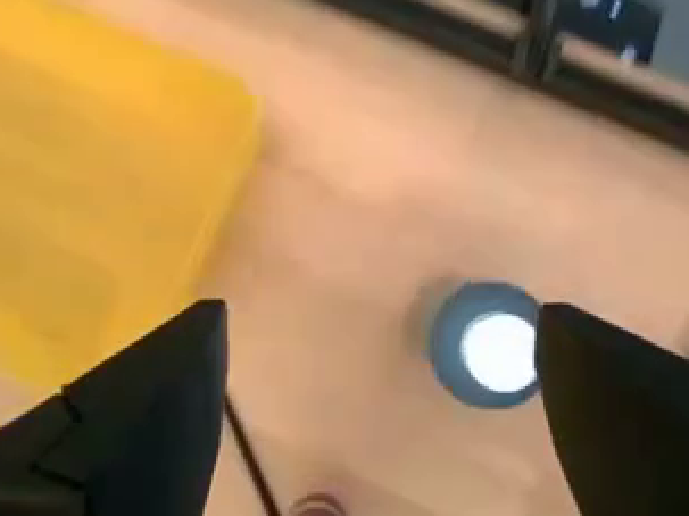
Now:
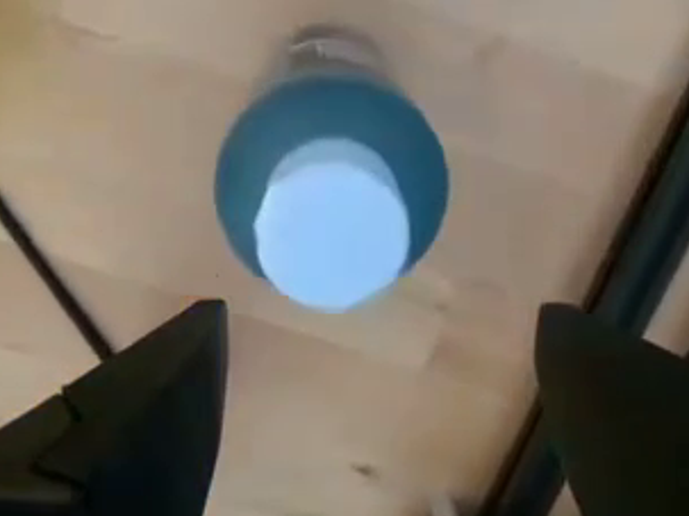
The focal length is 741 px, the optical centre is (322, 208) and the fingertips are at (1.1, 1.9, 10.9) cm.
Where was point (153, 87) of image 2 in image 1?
[341, 309]
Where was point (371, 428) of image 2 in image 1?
out of view
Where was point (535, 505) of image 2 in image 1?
out of view
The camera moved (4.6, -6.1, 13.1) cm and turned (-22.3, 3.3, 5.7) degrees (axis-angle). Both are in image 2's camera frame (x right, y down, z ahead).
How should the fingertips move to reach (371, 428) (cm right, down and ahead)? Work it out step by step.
Match in image 1: out of view, so can't triangulate
Depth by eye ≈ 33.1 cm
Right of the camera = (x - centre x) * depth / focal length = (371 - 322) * 33.1 / 741 = 2.2 cm
Down from the camera = (y - centre y) * depth / focal length = (428 - 208) * 33.1 / 741 = 9.8 cm
Offset = (right, down, depth) - fingertips = (2.2, 9.8, 33.1) - (1.1, 1.9, 10.9) = (1.1, 7.9, 22.2) cm
Between the fingers? no
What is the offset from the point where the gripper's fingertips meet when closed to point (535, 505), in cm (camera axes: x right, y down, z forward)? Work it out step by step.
Match in image 1: out of view, so can't triangulate
Depth by eye ≈ 32.6 cm
Right of the camera ≈ 9.5 cm
Down from the camera ≈ 13.2 cm
Offset = (right, down, depth) - fingertips = (9.5, 13.2, 32.6) - (1.1, 1.9, 10.9) = (8.4, 11.3, 21.7) cm
Between the fingers? no
